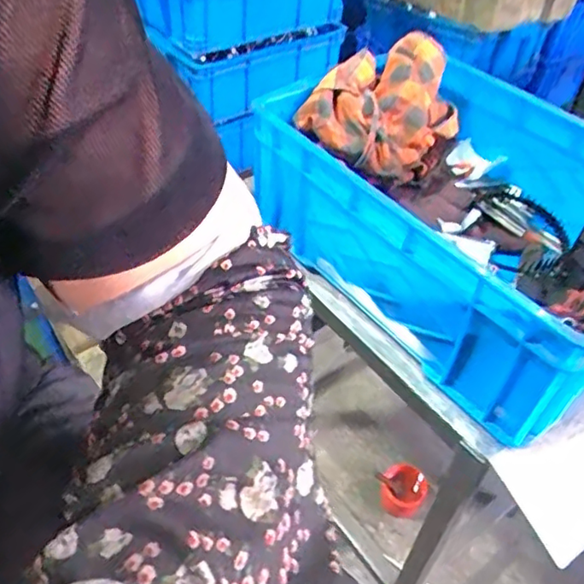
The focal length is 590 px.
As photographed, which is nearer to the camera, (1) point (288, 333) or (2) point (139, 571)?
(2) point (139, 571)

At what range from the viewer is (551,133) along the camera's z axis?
670 millimetres

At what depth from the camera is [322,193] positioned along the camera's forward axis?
0.63 meters

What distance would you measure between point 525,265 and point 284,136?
1.054 feet

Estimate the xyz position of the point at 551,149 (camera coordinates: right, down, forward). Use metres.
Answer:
(0.305, -0.168, 0.698)

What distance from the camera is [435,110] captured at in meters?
0.71

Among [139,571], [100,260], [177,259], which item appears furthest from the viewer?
[177,259]

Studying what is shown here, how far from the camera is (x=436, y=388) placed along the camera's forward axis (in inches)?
24.27

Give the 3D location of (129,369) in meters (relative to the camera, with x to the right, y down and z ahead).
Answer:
(-0.064, 0.031, 0.234)

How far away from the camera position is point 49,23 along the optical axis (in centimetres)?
18.6

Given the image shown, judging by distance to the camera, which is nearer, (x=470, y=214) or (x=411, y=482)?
(x=470, y=214)

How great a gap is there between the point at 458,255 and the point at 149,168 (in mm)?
349

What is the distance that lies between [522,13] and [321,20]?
1.534ft

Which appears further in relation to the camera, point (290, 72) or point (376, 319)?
point (290, 72)

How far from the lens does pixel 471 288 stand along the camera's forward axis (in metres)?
0.51

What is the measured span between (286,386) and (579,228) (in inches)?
27.05

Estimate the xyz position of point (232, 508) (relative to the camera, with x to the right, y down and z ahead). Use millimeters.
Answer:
(-19, 68, 187)

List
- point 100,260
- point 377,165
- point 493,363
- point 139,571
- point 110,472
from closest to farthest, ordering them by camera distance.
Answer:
1. point 139,571
2. point 110,472
3. point 100,260
4. point 493,363
5. point 377,165

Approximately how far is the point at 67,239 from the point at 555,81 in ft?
4.84

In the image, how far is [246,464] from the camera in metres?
0.19

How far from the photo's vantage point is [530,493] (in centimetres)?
56.8

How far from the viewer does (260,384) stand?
0.732ft

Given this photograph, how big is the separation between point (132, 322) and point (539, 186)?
65.7 cm
